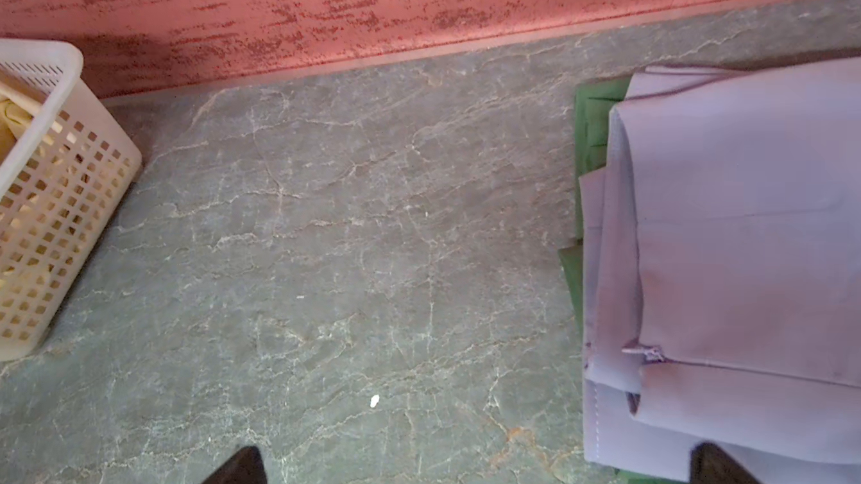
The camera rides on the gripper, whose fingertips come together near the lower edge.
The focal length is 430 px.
offset from gripper axis to the folded dark green skirt at <593, 119>: 84 mm right and 17 mm up.
claw tip to the lavender-grey skirt at <827, 225> distance: 219 mm.
the folded dark green skirt at <593, 119> depth along approach from the gripper tips: 242 mm.
